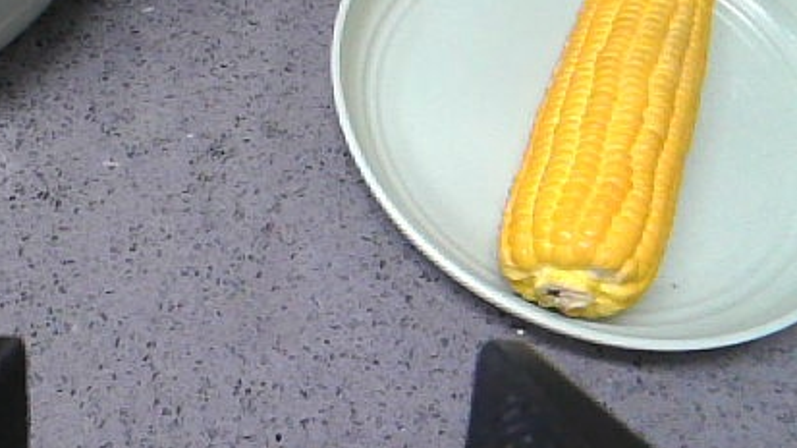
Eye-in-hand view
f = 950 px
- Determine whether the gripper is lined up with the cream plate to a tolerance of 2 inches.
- no
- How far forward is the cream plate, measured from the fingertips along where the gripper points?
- 10.5 inches
